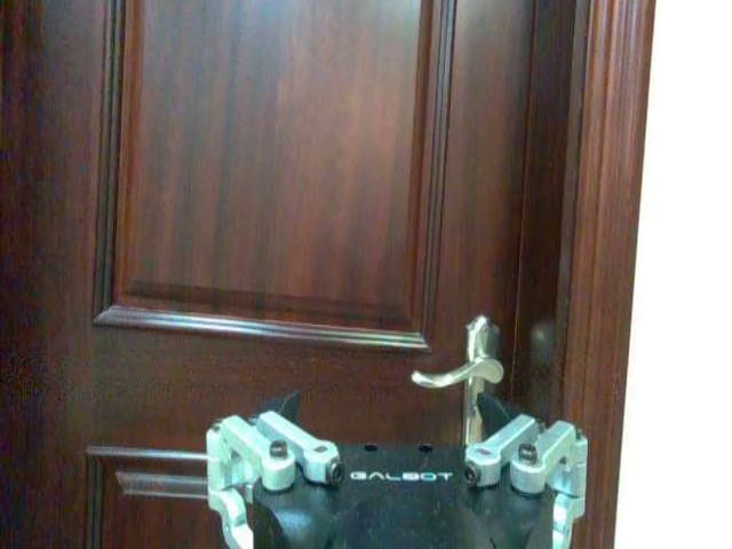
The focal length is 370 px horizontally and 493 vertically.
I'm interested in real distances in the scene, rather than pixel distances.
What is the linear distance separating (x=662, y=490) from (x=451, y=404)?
9.92 inches

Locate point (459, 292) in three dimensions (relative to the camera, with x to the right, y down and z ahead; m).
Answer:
(0.120, 0.015, 0.514)

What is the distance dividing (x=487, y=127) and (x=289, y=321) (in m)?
0.34

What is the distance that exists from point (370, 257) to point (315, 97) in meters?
0.18

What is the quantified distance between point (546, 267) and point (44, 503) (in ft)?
2.21

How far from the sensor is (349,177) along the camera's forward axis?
0.50 metres

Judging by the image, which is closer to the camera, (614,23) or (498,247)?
(614,23)

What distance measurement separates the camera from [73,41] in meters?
0.47

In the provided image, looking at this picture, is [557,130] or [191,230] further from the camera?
[191,230]

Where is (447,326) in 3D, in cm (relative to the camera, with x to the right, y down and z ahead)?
(10.4, 5.0, 51.3)

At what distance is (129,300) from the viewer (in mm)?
485

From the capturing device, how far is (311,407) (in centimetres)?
50.1

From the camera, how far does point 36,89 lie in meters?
0.47

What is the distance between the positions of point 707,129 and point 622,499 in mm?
339

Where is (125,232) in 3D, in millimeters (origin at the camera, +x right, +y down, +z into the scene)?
(-322, -44, 483)

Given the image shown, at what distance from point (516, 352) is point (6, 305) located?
2.154ft

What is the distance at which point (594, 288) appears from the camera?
0.41m

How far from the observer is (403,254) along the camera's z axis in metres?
0.51

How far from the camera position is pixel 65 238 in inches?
18.70

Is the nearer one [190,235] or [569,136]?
[569,136]

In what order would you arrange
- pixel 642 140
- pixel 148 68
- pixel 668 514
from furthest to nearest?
pixel 148 68 > pixel 668 514 > pixel 642 140

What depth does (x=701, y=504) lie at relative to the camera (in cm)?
44.2

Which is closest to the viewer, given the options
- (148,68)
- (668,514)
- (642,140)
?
(642,140)
